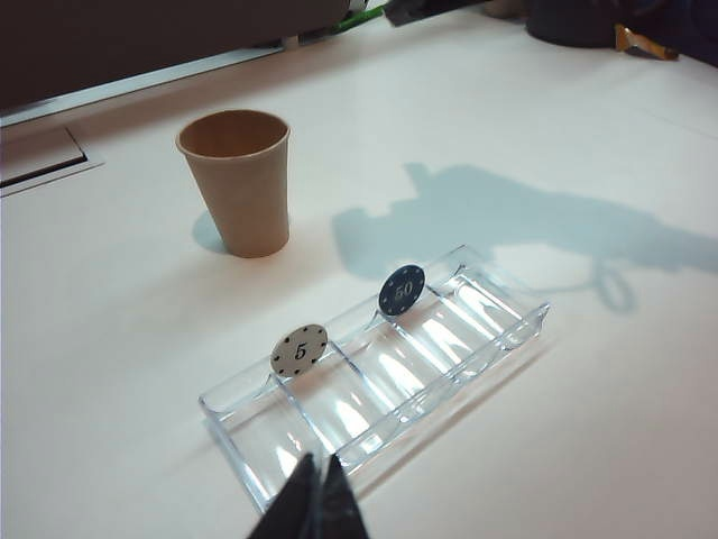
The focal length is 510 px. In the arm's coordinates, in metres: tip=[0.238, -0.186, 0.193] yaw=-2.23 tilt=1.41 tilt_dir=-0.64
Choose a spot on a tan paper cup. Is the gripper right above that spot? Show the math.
Tan paper cup: pixel (237, 181)
Spot straight below the gripper: below the image
Error right in the image: about -0.086 m
Error up in the image: about 0.252 m
Image right, in the arm's axes = (cos(yaw), sin(yaw)) = (cos(-2.23), sin(-2.23)) = (-0.612, -0.790)
Image up, in the arm's axes = (-sin(yaw), cos(yaw)) = (0.790, -0.612)
Move = error right * image right + error up * image up = -0.086 * (-0.612, -0.790) + 0.252 * (0.790, -0.612) = (0.252, -0.086) m
Goal = tip + move = (0.238, -0.186) + (0.252, -0.086) = (0.490, -0.272) m
Length of the move = sqrt(0.252^2 + (-0.086)^2) = 0.266 m
Lined up (within 0.02 m)? 0.266 >= 0.02, so no
